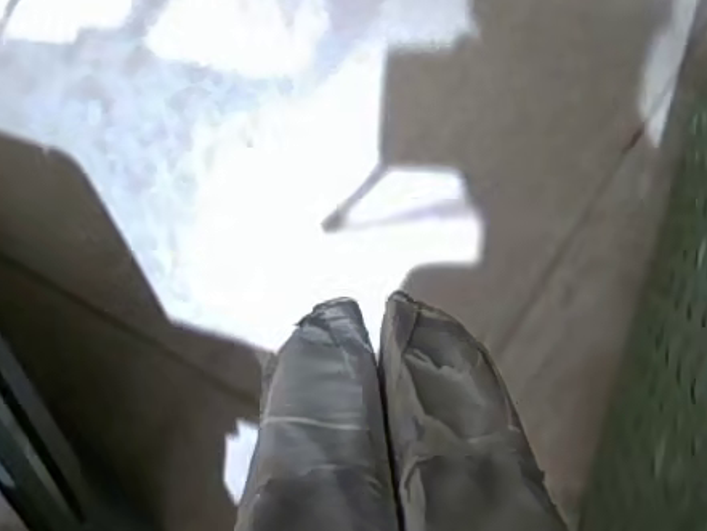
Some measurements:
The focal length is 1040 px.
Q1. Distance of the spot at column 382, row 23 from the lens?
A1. ~0.573 meters

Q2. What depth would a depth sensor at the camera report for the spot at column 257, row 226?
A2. ~0.589 meters

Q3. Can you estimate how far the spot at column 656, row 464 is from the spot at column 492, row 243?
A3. ~0.206 meters

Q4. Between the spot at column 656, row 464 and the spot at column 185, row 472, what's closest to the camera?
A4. the spot at column 656, row 464

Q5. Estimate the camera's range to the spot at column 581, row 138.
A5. ~0.573 meters

